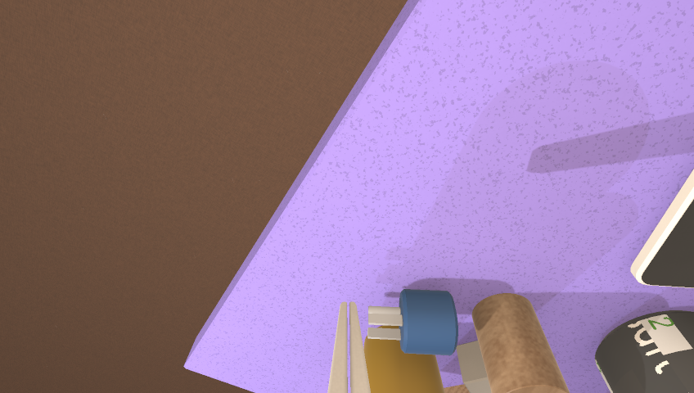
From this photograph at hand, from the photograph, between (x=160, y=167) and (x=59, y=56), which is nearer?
(x=59, y=56)

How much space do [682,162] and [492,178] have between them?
0.270 feet

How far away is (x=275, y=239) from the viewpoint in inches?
8.22

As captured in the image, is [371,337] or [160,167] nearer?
[371,337]

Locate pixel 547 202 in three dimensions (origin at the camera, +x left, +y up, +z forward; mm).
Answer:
(-99, -3, 184)

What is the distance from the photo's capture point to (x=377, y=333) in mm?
214

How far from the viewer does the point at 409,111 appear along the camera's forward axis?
0.531 feet

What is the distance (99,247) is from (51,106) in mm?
527

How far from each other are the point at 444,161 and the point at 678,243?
0.124 metres

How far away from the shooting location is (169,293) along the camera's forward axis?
56.89 inches

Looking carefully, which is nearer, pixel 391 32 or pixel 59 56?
pixel 391 32

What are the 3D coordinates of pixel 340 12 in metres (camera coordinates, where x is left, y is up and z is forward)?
(0.016, 0.416, 0.849)

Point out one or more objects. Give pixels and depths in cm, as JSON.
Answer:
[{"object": "charger", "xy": [418, 322], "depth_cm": 19.8}, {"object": "block", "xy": [473, 368], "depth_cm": 23.6}, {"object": "cylinder", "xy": [515, 346], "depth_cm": 19.4}]

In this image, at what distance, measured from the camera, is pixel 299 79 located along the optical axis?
94.1 centimetres

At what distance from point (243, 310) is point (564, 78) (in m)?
0.219

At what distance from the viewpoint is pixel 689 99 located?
152mm

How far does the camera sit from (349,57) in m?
0.905

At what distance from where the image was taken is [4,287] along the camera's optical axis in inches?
58.37
